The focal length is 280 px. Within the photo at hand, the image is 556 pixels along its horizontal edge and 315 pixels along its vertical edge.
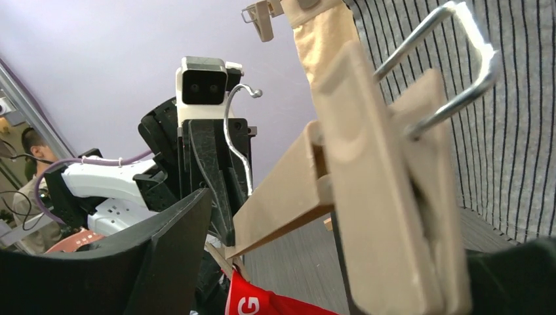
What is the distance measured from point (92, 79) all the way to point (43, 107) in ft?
0.479

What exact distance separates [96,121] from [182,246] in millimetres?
758

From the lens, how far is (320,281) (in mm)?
541

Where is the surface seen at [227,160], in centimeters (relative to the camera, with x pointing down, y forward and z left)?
(-0.1, 25.3, 4.2)

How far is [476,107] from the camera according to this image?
201 mm

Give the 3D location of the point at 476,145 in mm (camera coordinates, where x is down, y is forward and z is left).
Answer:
(-12, 218, -157)

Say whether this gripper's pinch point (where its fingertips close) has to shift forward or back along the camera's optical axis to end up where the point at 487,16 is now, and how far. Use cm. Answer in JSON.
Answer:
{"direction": "forward", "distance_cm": 2.2}

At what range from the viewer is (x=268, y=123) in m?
0.770

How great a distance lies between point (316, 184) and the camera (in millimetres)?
83

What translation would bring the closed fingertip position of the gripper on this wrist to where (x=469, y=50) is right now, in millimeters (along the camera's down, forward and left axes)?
(-90, 35, -131)

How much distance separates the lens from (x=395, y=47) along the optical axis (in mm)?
209

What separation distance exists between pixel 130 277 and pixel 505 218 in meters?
0.268

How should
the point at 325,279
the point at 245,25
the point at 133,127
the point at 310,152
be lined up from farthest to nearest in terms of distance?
the point at 133,127
the point at 245,25
the point at 325,279
the point at 310,152

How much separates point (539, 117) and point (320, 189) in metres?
0.186

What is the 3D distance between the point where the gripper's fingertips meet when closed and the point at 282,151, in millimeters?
651

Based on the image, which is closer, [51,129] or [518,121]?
[518,121]

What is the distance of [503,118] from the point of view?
0.191m

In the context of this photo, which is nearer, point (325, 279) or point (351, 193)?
point (351, 193)

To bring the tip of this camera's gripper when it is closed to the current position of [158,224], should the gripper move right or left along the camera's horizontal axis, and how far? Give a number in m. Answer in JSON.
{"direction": "left", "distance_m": 0.036}

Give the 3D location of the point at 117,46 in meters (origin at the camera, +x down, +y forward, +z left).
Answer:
(-0.275, 0.676, 0.377)

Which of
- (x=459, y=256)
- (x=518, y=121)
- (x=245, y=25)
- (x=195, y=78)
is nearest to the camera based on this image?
(x=459, y=256)

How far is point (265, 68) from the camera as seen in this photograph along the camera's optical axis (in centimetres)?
72.4

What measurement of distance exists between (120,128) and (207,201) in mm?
702

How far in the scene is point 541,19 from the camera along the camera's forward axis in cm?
15.8

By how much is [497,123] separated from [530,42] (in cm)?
5.3

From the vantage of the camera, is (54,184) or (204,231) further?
(54,184)

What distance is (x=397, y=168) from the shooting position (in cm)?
5.3
